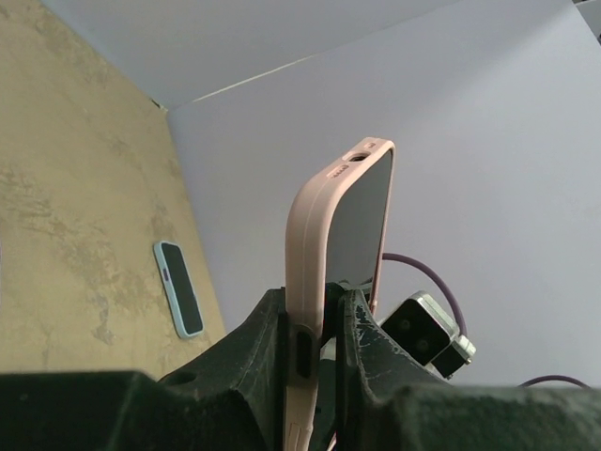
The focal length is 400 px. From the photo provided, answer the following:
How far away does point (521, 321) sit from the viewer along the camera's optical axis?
723mm

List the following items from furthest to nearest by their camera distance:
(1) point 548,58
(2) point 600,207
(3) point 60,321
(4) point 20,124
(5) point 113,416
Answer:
(1) point 548,58 > (2) point 600,207 > (4) point 20,124 > (3) point 60,321 > (5) point 113,416

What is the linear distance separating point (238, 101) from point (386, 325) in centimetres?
74.8

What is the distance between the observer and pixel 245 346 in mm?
91

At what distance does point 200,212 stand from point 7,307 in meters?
0.534

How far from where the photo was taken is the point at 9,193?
40.2 centimetres

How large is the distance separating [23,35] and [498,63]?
81.8 cm

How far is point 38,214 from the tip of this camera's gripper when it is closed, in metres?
0.388

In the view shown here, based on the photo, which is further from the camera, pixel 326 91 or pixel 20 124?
pixel 326 91

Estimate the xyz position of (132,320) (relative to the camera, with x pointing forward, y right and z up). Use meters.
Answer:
(0.513, -0.204, -0.117)

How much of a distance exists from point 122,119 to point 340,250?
2.162 ft

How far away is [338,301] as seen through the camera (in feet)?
0.414

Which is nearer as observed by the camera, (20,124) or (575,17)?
(20,124)

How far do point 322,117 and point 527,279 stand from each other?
52.9cm

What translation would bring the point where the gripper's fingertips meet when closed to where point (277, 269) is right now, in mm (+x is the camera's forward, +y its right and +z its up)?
(679, -51, -62)

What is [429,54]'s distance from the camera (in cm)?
85.2

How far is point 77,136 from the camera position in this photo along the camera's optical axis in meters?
0.545

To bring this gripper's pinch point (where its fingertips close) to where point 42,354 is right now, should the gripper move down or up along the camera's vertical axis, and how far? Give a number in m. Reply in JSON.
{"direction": "down", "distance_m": 0.086}

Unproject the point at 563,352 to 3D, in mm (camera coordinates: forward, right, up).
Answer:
(700, 489, -237)

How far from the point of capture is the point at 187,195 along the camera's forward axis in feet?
2.795

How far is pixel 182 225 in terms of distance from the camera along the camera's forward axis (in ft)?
2.524

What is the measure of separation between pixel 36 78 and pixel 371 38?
650 millimetres

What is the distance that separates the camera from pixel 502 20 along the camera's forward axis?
32.91 inches

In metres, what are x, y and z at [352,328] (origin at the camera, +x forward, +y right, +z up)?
(0.101, 0.013, -0.026)

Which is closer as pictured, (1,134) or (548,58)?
(1,134)

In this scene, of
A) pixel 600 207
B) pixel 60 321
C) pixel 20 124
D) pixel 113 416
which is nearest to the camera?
pixel 113 416

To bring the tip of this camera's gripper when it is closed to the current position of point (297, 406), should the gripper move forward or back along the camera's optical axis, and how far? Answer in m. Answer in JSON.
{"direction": "back", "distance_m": 0.034}
